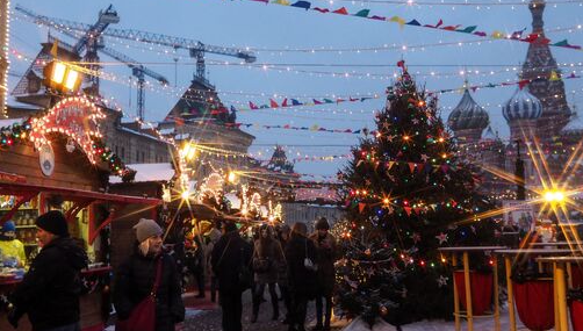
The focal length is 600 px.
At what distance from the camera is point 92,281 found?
11.2 metres

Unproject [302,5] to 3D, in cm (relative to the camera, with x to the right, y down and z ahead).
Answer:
(17, -252, 947)

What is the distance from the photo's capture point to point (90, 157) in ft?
39.7

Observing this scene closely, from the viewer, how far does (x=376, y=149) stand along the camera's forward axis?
455 inches

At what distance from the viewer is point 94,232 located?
38.3ft

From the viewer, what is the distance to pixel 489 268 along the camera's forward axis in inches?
389

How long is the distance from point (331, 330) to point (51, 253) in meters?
6.85

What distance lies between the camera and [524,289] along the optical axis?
698 centimetres

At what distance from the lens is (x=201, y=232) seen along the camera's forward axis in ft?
75.4

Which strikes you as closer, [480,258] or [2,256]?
[2,256]

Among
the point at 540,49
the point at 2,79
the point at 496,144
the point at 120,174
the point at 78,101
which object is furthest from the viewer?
the point at 540,49

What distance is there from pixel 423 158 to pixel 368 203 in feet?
4.23

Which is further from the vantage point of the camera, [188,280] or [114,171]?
[188,280]

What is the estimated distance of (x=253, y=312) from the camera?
12.0 m

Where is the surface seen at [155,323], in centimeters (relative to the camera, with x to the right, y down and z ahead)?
(-113, 130, 490)

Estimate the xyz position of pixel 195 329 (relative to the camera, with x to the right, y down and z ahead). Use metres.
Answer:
(-1.84, 3.13, 11.42)

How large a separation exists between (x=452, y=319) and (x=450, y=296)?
1.25ft

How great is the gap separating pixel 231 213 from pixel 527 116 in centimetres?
5893

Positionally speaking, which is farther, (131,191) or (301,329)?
(131,191)

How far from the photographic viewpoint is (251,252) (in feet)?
46.4

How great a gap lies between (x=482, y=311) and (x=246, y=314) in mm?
6055

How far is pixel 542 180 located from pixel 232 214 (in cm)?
4554

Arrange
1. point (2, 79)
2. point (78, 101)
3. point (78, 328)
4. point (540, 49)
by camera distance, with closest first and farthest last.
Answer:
point (78, 328) < point (78, 101) < point (2, 79) < point (540, 49)
